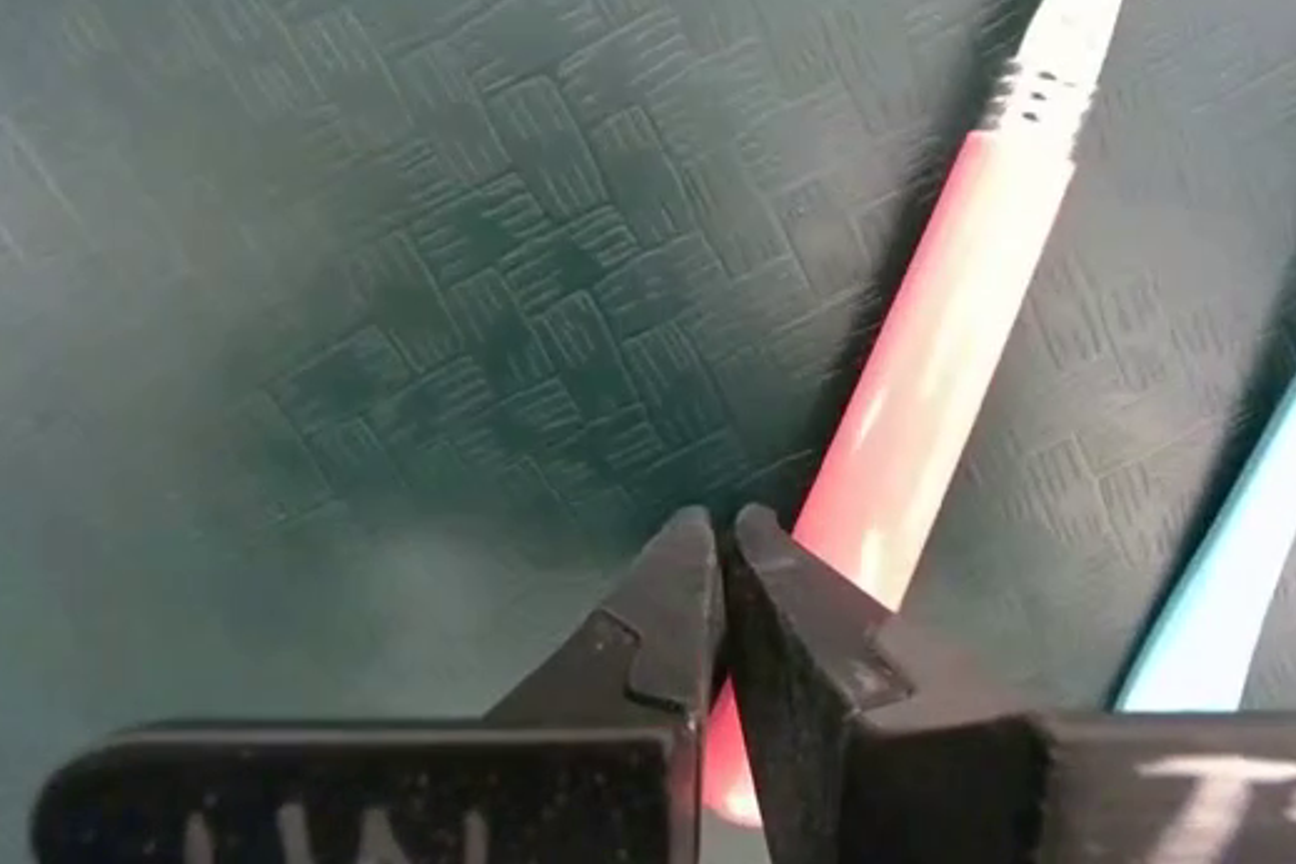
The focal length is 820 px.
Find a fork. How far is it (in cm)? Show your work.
Position in the image: (937, 345)
Edge pixels: (917, 248), (1022, 295)
Apparent size = sqrt((1022 - 917)^2 + (295 - 248)^2) = 115 px
Actual size ≈ 1.5 cm
Distance = focal length * actual size / apparent size = 820 * 1.5 / 115 = 10.7 cm
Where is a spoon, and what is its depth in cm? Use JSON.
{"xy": [1287, 493], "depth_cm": 11.3}
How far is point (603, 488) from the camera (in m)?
0.112
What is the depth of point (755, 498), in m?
0.113
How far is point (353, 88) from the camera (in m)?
0.100
